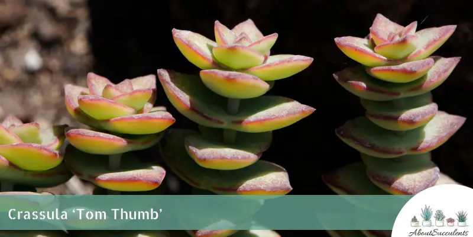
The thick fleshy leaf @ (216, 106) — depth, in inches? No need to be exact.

4

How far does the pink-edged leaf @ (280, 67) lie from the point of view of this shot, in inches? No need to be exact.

3

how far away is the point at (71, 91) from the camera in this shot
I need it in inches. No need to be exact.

4

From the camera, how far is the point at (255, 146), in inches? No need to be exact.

4

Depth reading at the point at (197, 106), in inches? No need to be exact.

3

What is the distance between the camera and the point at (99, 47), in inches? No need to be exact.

5

